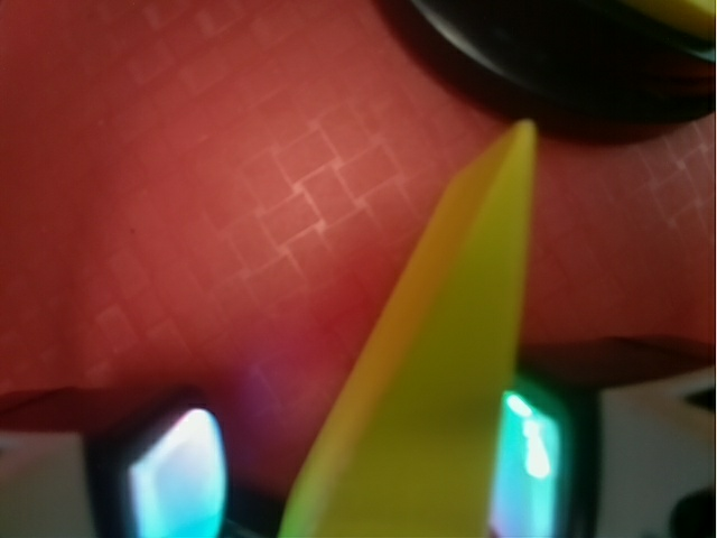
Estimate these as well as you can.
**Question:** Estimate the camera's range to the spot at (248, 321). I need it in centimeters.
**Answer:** 7.0

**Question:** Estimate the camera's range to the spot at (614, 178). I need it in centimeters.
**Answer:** 6.6

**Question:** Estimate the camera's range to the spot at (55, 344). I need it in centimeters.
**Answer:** 7.1

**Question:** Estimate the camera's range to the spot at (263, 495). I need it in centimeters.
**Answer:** 7.1

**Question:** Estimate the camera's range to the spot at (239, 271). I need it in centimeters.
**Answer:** 6.9

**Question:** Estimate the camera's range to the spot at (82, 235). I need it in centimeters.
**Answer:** 7.0

